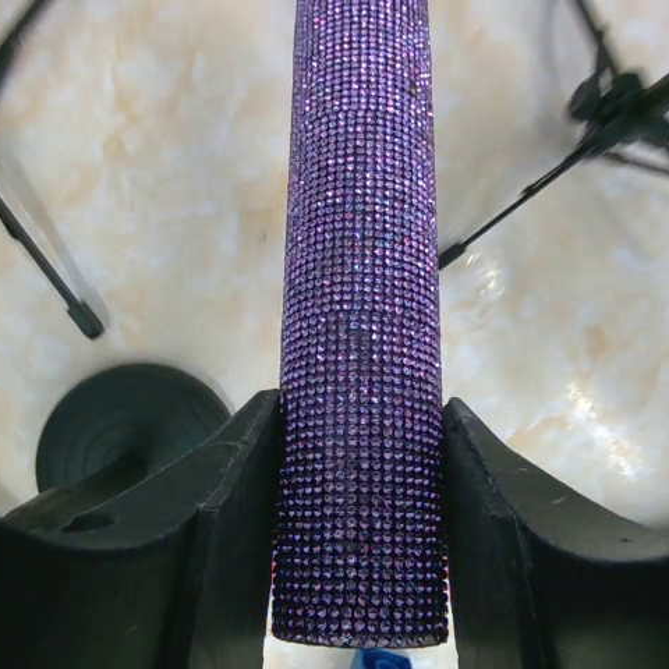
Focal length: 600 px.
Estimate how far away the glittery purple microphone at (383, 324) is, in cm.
13.4
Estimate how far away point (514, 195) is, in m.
0.353
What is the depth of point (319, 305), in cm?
12.8
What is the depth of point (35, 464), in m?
0.319
